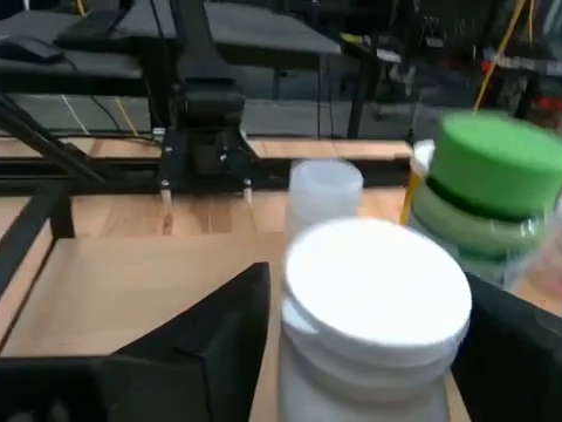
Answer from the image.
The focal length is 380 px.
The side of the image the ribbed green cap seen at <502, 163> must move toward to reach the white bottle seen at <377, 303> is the left.
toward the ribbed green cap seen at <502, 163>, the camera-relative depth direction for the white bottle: farther
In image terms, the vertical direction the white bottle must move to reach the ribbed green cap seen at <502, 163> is up.
